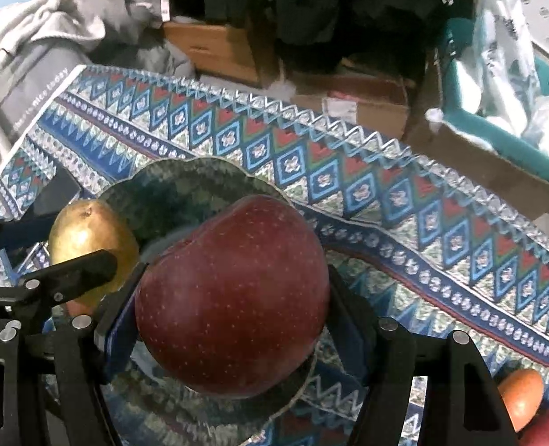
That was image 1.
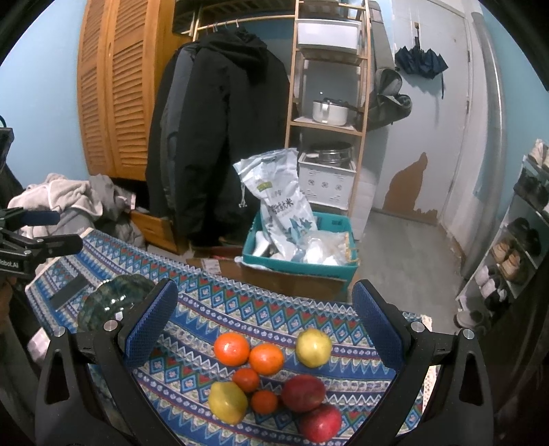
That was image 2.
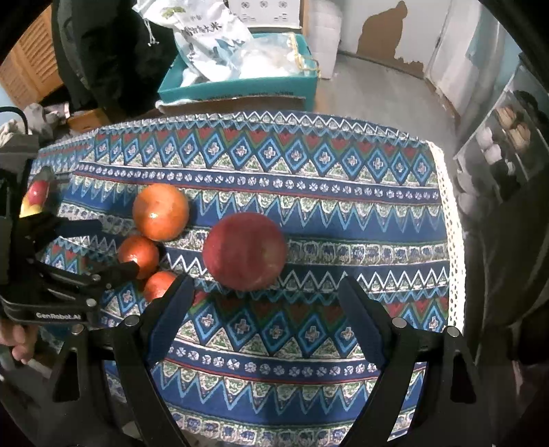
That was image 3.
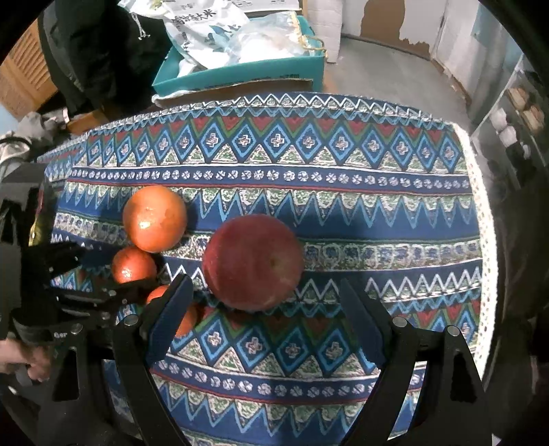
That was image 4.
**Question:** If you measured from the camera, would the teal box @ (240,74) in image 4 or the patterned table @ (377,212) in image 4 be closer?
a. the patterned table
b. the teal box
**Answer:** a. the patterned table

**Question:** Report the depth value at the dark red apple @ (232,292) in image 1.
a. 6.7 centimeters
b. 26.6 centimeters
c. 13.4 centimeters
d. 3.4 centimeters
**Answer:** a. 6.7 centimeters

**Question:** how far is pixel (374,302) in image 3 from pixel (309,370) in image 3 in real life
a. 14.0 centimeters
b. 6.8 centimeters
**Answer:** a. 14.0 centimeters

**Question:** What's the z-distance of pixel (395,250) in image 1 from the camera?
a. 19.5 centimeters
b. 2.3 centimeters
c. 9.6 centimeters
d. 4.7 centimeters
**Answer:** a. 19.5 centimeters

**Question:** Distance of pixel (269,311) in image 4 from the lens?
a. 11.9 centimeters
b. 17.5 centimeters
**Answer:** b. 17.5 centimeters

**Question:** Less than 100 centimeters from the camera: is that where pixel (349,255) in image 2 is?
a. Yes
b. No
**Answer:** a. Yes

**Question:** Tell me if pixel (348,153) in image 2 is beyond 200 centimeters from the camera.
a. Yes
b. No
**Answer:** b. No

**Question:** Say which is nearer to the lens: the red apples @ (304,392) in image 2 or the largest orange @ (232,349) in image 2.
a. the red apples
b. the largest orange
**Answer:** a. the red apples

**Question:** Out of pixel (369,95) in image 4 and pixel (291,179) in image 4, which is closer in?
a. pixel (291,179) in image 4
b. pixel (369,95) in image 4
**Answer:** a. pixel (291,179) in image 4

